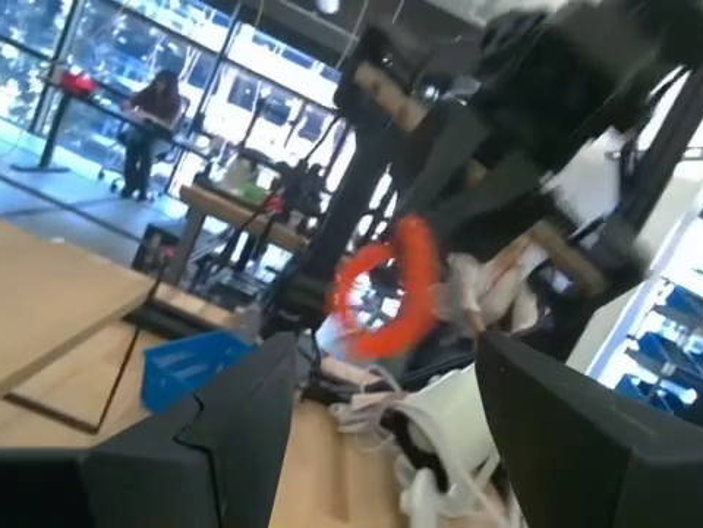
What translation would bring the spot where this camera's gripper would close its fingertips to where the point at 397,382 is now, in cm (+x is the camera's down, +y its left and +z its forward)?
(14.6, -5.5, 55.9)

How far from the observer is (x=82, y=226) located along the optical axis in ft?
10.796

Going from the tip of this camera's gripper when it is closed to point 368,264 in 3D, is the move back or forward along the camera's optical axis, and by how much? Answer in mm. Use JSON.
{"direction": "forward", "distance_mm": 86}

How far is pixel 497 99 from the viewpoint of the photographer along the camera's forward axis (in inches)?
9.50

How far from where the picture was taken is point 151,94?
4.002 meters

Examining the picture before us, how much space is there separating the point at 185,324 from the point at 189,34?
415.6 cm

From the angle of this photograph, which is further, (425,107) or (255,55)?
(255,55)

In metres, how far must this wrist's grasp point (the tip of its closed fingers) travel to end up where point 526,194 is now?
0.139

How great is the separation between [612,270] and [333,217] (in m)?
0.418

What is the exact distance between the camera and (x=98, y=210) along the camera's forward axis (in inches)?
145.94

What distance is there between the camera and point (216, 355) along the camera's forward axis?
1.973 ft

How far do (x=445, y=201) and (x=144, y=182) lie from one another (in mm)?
4339

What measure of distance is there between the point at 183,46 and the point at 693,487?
4.720 metres

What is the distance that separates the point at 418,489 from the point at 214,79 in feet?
14.033

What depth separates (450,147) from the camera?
0.221 metres

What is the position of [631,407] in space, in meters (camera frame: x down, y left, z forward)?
(0.021, -0.041, 0.069)

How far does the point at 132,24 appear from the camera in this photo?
4052 mm

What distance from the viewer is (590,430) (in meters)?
0.065

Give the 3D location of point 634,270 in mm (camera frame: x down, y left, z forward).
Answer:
(3, -134, 224)

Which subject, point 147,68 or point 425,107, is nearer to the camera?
point 425,107

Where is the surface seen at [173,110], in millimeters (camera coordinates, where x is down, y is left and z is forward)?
(-1308, 1521, 4040)

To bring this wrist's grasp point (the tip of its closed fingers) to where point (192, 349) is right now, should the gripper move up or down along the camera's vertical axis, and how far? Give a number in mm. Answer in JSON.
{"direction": "down", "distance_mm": 81}

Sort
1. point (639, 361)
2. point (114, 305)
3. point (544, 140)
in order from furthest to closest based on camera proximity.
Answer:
point (639, 361) → point (114, 305) → point (544, 140)

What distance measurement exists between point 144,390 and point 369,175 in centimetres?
35.5

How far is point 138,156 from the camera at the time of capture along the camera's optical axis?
4054 millimetres

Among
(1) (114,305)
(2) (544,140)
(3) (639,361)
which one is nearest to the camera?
(2) (544,140)
